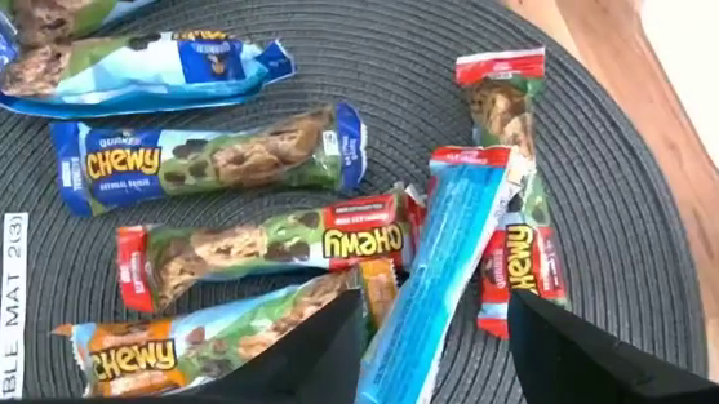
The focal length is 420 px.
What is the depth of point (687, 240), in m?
0.199
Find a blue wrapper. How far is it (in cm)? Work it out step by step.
Position in the image: (125, 167)
Edges: (58, 170), (364, 149)
Apparent size = √((364 − 58)² + (170 − 149)²) = 307 px
Physical size ≈ 13.7 cm
Depth = focal length × physical size / apparent size = 420 × 13.7 / 307 = 18.7 cm
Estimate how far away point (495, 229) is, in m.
0.174
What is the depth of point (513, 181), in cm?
17.3
